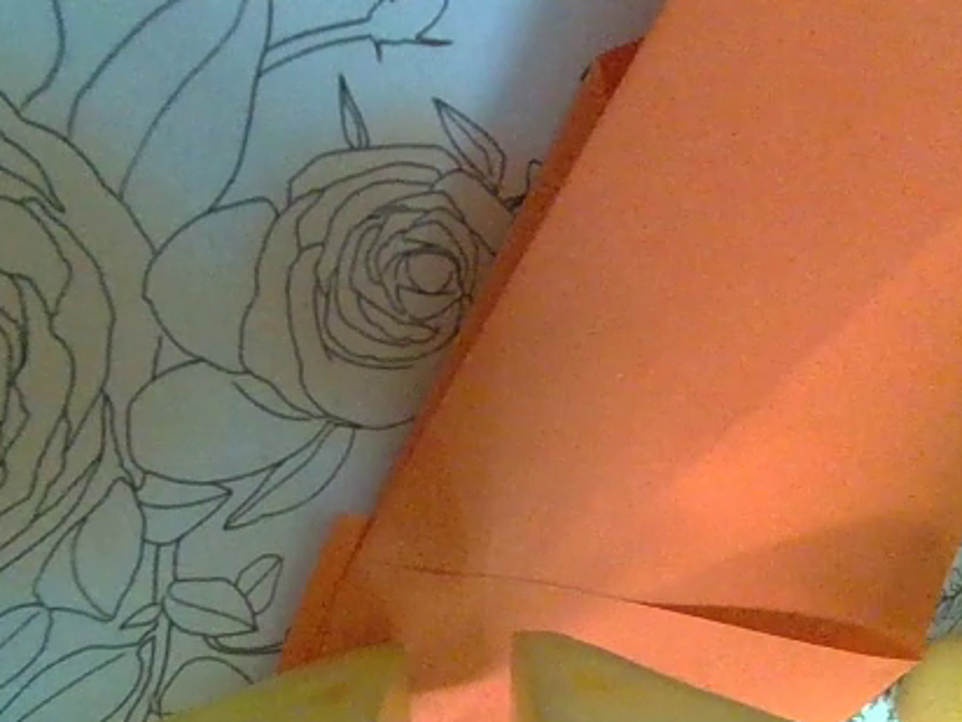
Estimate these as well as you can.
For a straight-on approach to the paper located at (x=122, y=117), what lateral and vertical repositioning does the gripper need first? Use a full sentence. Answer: The horizontal and vertical correction to target the paper located at (x=122, y=117) is 2.5 cm to the left and 5.8 cm up.
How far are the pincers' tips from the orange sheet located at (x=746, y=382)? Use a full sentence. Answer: The separation between the fingertips and the orange sheet measures 4.5 cm.
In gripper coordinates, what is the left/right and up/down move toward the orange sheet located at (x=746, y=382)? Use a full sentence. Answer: In the gripper frame, pointing the fingers straight at the orange sheet located at (x=746, y=382) calls for a shift of 3.2 cm to the right and 2.4 cm up.
